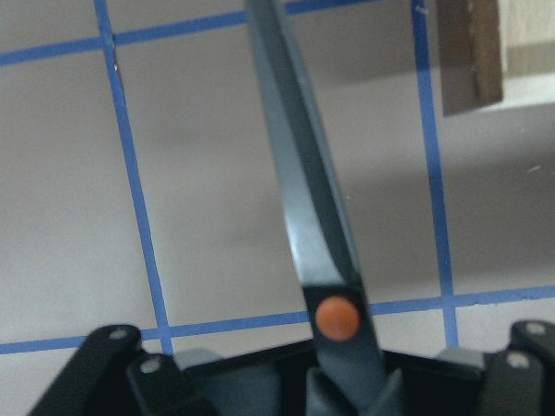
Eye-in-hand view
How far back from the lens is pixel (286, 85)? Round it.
11 centimeters

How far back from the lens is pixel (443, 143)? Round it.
34 centimeters

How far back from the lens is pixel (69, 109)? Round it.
38 centimeters

